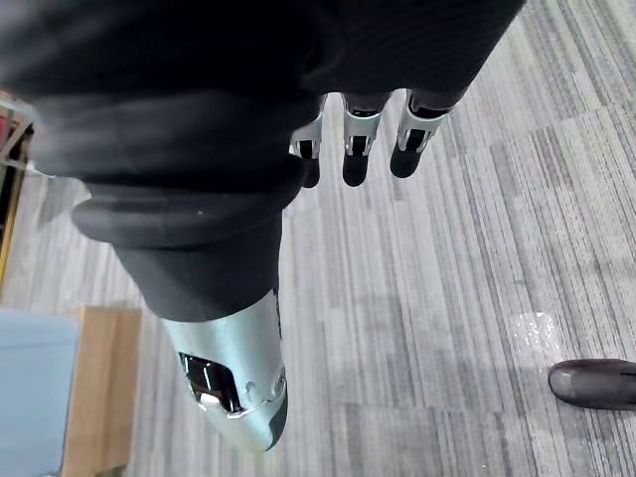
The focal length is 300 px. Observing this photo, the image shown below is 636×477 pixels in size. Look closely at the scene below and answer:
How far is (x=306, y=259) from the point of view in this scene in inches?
29.79

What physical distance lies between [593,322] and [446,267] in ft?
0.73

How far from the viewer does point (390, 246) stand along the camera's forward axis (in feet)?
2.11

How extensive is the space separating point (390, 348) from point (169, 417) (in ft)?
2.39

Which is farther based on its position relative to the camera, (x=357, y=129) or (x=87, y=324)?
(x=87, y=324)

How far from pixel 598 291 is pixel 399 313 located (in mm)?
305

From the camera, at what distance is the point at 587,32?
547 mm

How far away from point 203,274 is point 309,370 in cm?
68.0

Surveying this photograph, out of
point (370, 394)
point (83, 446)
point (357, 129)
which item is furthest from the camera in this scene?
point (83, 446)

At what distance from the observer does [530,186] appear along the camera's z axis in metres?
0.54

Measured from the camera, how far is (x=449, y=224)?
23.33 inches

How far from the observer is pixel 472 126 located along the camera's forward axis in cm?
61.4

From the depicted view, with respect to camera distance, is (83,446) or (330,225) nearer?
(330,225)

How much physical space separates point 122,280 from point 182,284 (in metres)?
1.41

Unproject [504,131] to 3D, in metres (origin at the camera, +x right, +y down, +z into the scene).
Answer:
(0.372, -0.225, 0.583)

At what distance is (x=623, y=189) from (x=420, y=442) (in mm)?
535

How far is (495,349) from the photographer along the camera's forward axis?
1.663ft

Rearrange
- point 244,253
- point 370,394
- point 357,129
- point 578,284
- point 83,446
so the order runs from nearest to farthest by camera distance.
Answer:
1. point 244,253
2. point 357,129
3. point 578,284
4. point 370,394
5. point 83,446

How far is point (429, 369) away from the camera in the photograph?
0.55 m

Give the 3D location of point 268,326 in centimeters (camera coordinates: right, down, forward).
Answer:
(-1.1, 1.9, 7.5)

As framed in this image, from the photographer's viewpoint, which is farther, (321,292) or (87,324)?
(87,324)

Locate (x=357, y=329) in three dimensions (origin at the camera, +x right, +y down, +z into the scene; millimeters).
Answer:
(98, 173, 642)

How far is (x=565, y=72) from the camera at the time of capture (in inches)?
21.81
